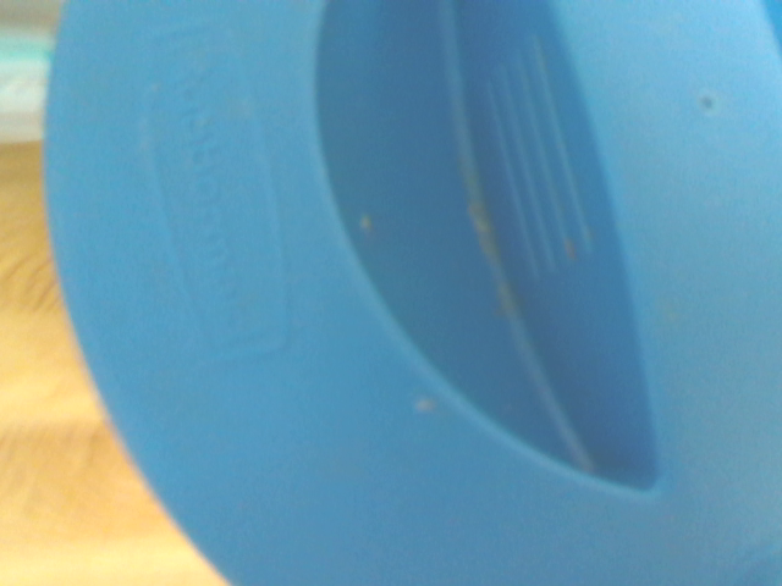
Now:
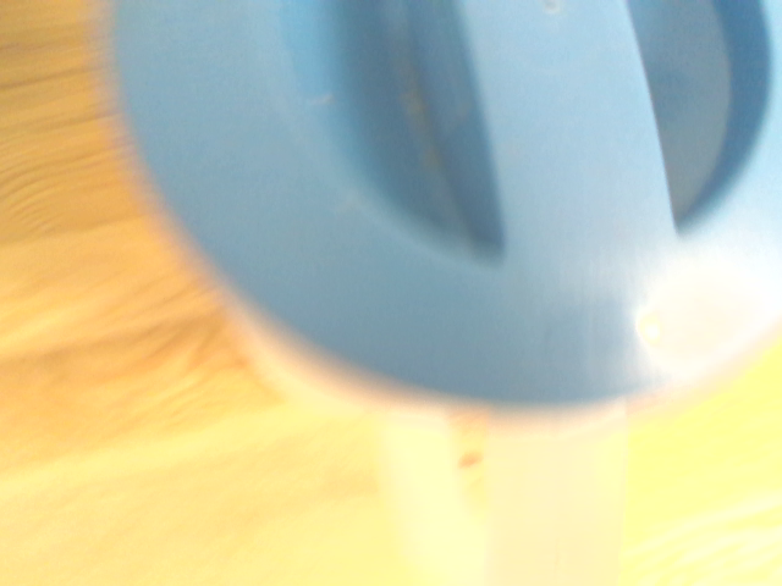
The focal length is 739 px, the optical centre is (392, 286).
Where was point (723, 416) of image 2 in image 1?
out of view
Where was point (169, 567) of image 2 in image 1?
out of view
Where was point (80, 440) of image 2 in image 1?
[126, 485]
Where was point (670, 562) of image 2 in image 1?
out of view
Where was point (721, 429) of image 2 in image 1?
out of view
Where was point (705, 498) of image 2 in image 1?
out of view
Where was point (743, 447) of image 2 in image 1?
out of view
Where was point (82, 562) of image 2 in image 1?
out of view
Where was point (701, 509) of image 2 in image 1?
out of view
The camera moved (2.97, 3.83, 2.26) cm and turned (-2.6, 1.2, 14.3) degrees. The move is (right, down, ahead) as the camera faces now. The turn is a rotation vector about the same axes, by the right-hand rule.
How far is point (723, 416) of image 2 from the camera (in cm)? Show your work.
Same point in image 1: out of view, so can't triangulate
Depth ~ 38.5 cm
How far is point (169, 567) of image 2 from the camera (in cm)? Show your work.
Same point in image 1: out of view, so can't triangulate
Depth ~ 32.4 cm
